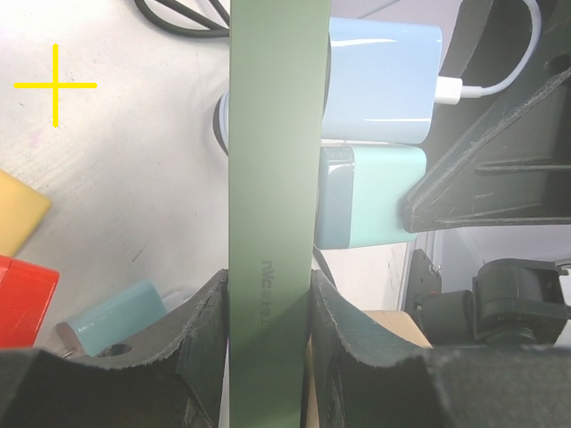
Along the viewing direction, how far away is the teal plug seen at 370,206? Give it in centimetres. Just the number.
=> 13.5
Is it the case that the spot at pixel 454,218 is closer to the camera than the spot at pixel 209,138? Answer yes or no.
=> yes
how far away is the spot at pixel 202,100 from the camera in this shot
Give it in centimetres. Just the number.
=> 28.5
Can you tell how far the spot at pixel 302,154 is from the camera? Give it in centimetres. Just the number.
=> 10.4
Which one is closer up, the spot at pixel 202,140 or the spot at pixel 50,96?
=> spot at pixel 50,96
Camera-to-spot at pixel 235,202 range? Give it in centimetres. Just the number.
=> 10.5
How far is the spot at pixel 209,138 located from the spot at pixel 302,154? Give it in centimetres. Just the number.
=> 19.2
